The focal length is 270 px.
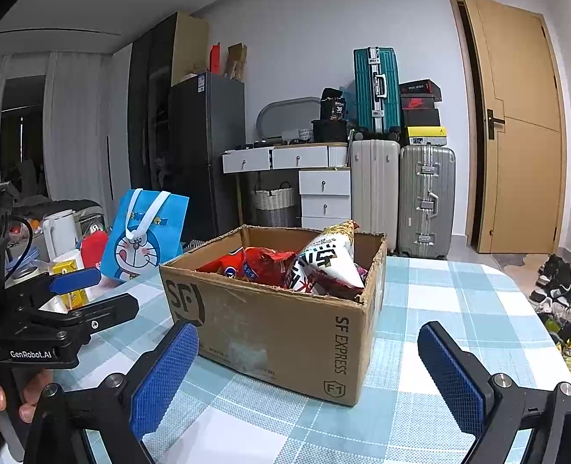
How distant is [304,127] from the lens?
219.8cm

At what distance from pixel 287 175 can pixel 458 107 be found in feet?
5.07

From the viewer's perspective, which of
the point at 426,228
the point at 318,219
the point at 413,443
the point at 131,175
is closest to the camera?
the point at 413,443

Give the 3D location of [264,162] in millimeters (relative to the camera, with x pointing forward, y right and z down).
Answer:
(1917, -159, -509)

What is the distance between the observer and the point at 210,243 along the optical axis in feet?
1.01

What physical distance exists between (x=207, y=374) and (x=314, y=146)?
172.1cm

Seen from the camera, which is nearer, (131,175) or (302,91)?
(302,91)

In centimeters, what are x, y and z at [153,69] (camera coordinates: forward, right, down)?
(232.1, -150.5, -182.0)

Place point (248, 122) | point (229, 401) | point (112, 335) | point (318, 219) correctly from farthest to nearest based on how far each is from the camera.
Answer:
point (248, 122), point (318, 219), point (112, 335), point (229, 401)

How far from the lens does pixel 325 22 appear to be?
6.253 feet

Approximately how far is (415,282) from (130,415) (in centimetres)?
40.6

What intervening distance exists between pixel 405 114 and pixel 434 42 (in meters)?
0.94

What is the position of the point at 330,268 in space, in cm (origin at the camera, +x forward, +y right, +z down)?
(17.8, 3.0, 2.5)

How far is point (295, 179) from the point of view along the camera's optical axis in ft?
6.70

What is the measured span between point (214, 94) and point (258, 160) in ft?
2.61

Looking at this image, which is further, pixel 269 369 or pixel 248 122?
pixel 248 122

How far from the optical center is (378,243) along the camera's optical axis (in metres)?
0.27

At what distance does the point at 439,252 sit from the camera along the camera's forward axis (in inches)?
59.94

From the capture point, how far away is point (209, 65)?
7.769 ft

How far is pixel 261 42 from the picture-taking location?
86.53 inches

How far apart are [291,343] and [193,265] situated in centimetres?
14.9

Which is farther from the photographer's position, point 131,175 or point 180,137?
point 131,175

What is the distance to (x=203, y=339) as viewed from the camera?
0.773 feet
